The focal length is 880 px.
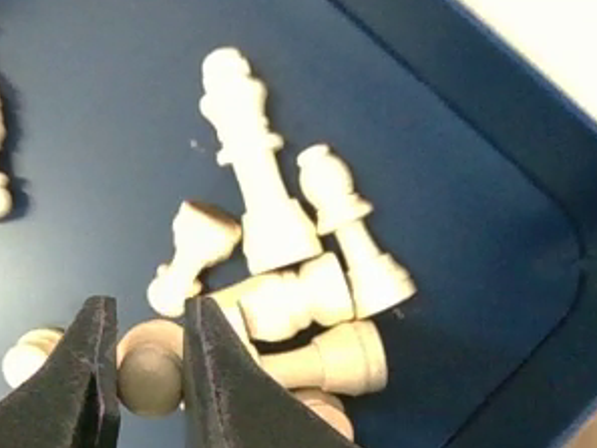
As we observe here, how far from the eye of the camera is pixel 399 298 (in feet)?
0.688

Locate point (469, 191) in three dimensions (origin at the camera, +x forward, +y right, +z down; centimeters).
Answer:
(22.7, 4.1, -0.8)

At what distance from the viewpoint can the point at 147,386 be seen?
126mm

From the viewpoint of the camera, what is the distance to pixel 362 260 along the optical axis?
212 mm

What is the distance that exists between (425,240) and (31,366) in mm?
101

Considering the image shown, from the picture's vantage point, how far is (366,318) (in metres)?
0.222

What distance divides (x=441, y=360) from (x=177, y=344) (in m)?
0.104

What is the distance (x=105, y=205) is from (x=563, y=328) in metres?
0.116

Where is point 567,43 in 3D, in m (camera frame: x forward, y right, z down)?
(0.235, 0.067, -0.046)

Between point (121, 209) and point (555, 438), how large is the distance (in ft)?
0.372

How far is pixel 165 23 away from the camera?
224 mm

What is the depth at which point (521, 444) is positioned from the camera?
7.19 inches

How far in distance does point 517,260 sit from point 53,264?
0.116m

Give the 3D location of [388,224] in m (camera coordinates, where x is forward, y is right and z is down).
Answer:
(0.225, 0.022, 0.000)

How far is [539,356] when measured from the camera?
218 mm

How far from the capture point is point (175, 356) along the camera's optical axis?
0.427 feet

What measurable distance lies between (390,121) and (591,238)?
0.179 feet

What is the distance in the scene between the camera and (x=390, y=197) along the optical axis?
0.226m
